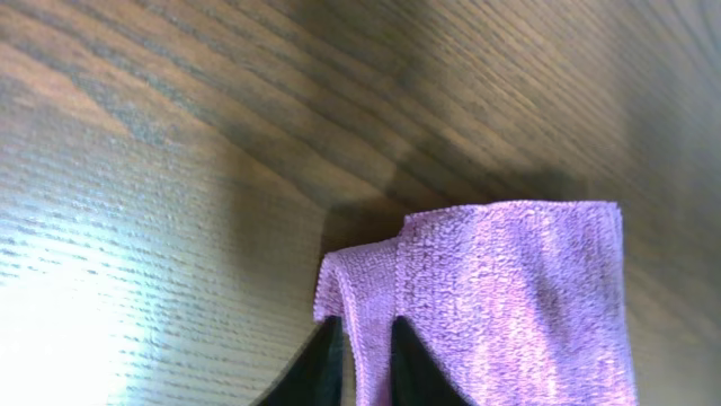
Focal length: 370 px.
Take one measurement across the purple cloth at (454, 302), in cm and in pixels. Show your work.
Physical size: about 15.2 cm
Edges: (314, 303), (623, 302)
Apparent size = sqrt((623 - 314)^2 + (303 - 302)^2) = 309 px
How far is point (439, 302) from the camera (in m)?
0.150
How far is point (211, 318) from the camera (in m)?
0.154
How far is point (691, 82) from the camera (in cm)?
27.3
